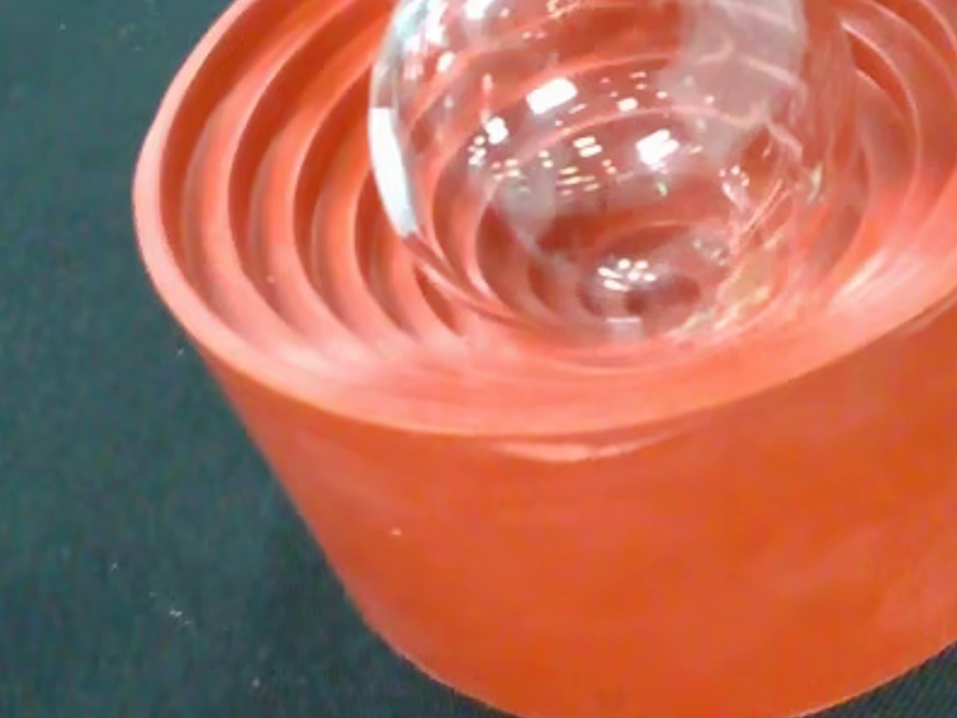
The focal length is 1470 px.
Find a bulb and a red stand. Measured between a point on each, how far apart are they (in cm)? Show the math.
Bulb: at (610, 105), depth ≈ 14.2 cm
Red stand: at (702, 540), depth ≈ 12.2 cm
Gap across the image ≈ 4.0 cm
Depth gap = 14.2 - 12.2 = 2.0 cm
Straight-line distance = √(gap across the image² + depth gap²) = √(4.0² + 2.0²) = 4.5 cm
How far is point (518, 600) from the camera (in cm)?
13.1
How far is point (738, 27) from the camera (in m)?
0.141
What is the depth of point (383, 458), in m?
0.121
